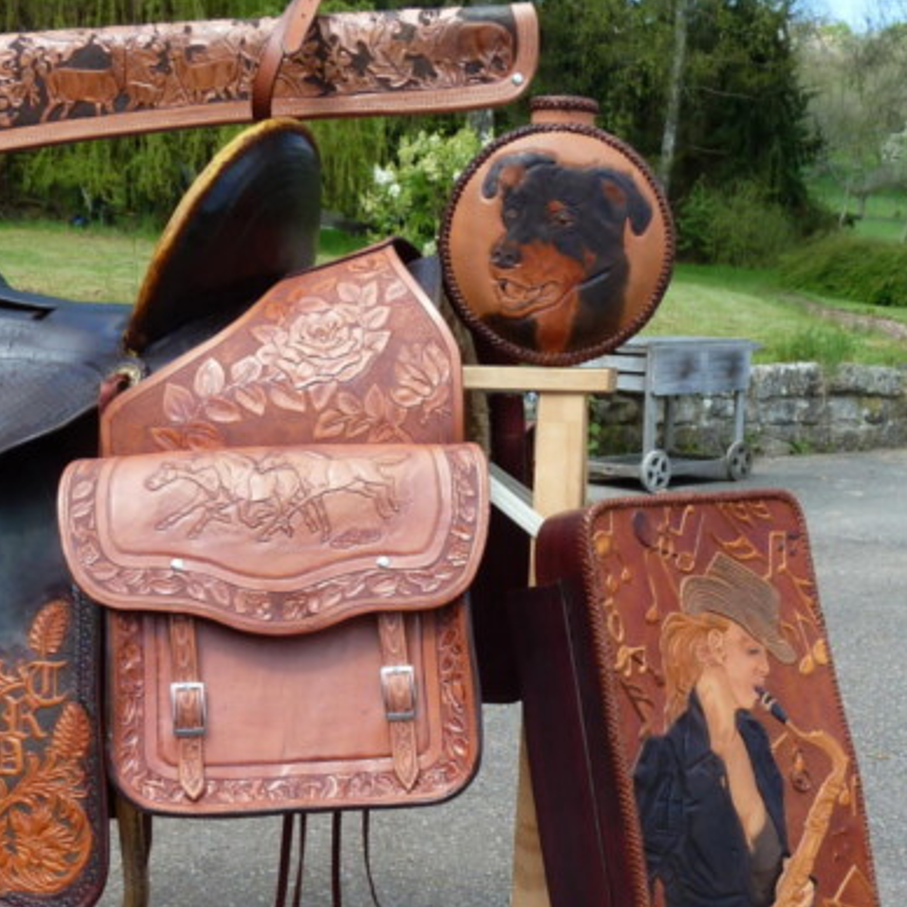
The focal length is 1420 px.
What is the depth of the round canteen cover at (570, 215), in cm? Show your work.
Edges: (556, 97), (556, 366)
True size ≈ 28.1 cm
Apparent size = 366 − 97 = 269 px
Depth = focal length × true size / apparent size = 1420 × 28.1 / 269 = 148.3 cm
